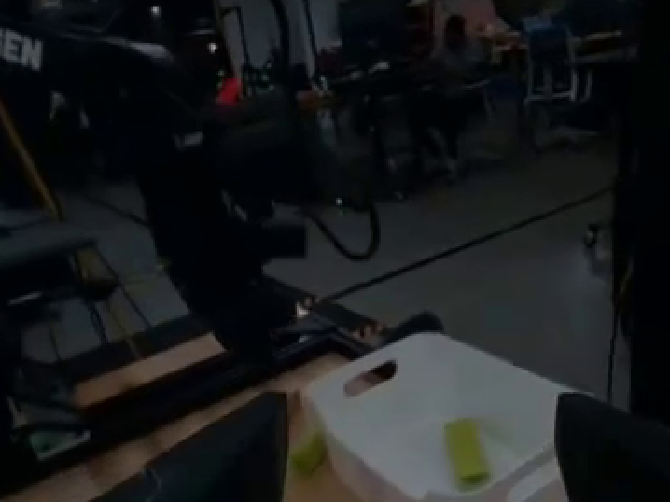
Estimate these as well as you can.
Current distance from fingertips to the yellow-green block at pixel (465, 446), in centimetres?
Approx. 39.7 cm.
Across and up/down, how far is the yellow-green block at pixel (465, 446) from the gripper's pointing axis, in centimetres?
6.6 cm to the right, then 21.8 cm down.
